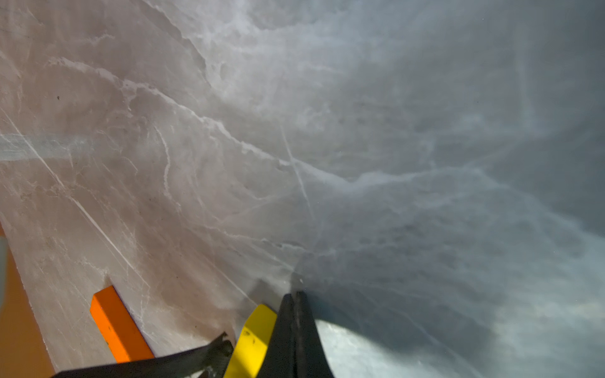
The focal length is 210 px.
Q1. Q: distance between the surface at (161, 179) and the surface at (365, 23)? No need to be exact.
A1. 5 inches

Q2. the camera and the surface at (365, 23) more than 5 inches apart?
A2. no

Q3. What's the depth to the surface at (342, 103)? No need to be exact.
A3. 3 inches

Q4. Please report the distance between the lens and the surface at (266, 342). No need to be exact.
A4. 4 inches

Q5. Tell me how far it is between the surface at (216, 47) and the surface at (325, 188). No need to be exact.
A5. 3 inches

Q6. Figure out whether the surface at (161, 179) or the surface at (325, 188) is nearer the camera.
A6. the surface at (325, 188)

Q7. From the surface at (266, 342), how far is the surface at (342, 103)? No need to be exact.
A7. 4 inches

